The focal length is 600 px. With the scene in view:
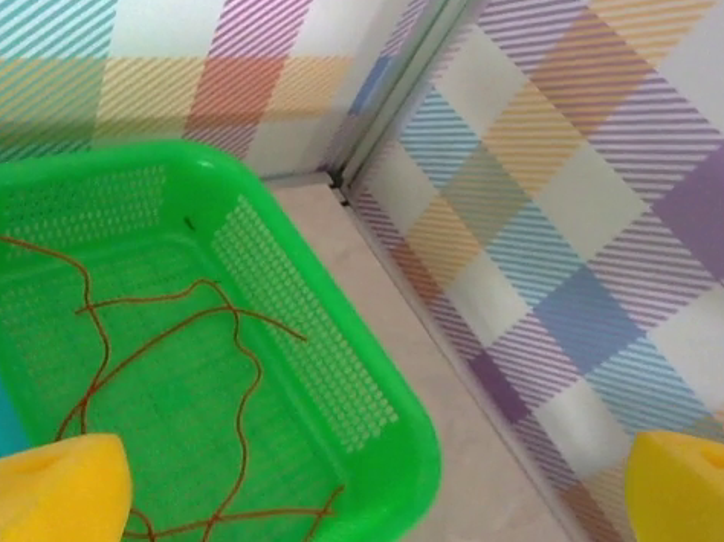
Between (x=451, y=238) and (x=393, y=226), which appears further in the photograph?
(x=393, y=226)

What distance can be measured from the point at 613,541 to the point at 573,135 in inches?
17.06

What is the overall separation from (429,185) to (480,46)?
17.3 centimetres

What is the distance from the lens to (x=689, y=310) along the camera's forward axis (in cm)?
53.7

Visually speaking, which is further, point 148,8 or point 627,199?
point 627,199

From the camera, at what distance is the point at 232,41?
51.8 cm

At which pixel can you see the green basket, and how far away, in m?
(394, 437), 0.483 m

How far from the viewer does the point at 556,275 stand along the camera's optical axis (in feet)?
2.055

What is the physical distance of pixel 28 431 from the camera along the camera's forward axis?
1.402ft

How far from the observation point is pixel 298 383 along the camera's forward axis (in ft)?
1.774

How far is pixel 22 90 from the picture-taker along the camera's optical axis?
44.1 centimetres

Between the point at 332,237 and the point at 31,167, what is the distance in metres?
0.333

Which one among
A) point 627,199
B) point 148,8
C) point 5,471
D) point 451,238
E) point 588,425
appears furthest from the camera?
point 451,238

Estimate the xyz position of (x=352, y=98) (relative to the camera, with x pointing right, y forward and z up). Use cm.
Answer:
(-1.1, 69.2, 20.2)

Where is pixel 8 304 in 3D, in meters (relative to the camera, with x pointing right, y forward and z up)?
(-0.278, 0.475, -0.026)

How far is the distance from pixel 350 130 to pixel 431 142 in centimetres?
10.6

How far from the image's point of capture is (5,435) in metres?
0.329

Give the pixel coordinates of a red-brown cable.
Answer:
(188, 316)

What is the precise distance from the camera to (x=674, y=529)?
3.22 inches
